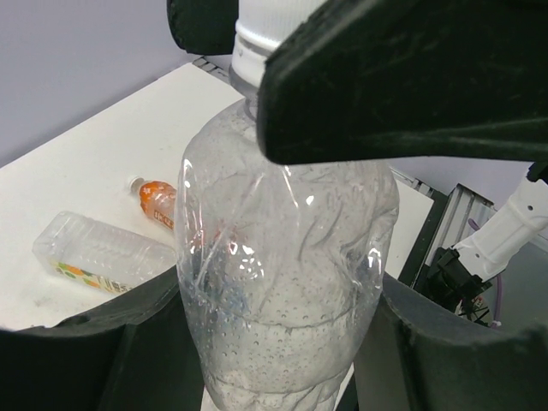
Checking the spot at pixel x=459, y=275 against the spot at pixel x=67, y=36, the one with less depth is the spot at pixel x=459, y=275.
Checking the spot at pixel x=226, y=40 against the spot at pixel x=38, y=26, the one with less depth is the spot at pixel x=226, y=40.
Checking the spot at pixel x=264, y=258 against the spot at pixel x=484, y=287, the one with less depth is the spot at pixel x=264, y=258.
The range from the camera to the spot at pixel x=344, y=286 is 8.2 centimetres.
Between the spot at pixel x=67, y=36 and the spot at pixel x=344, y=286, the distance is 75.7 centimetres.
